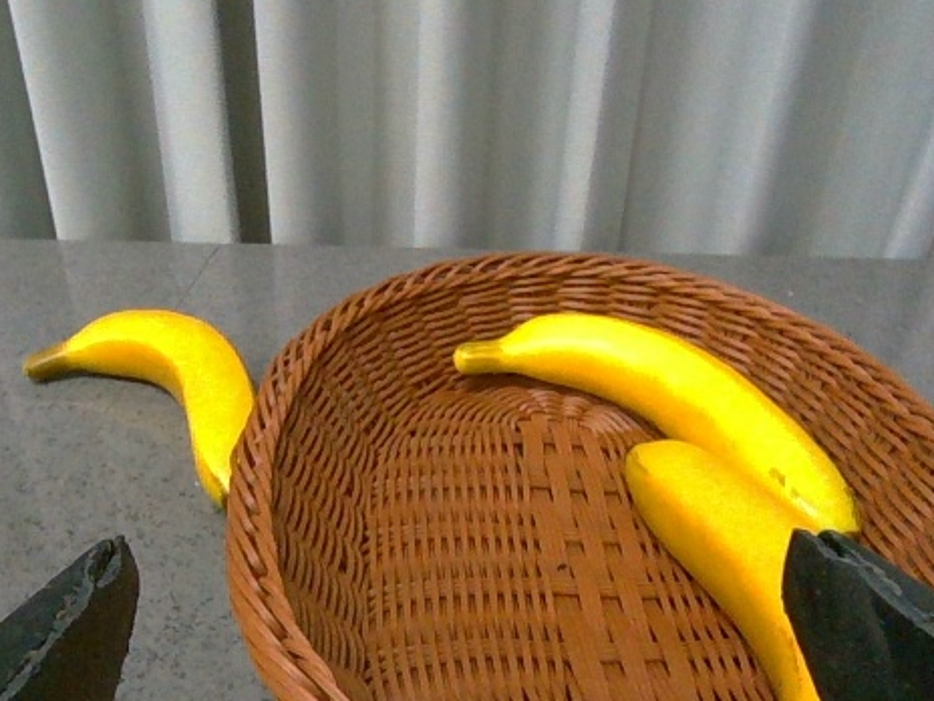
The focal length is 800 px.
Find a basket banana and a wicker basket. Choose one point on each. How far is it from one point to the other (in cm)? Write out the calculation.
Basket banana: pixel (637, 365), depth ≈ 37.1 cm
Wicker basket: pixel (472, 627), depth ≈ 27.8 cm
Difference across the image ≈ 12.7 cm
Depth difference = 37.1 - 27.8 = 9.3 cm
Total distance = sqrt(difference across the image^2 + depth difference^2) = sqrt(12.7^2 + 9.3^2) = 15.7 cm
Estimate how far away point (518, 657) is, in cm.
26.7
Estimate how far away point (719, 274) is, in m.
0.595
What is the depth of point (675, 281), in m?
0.401
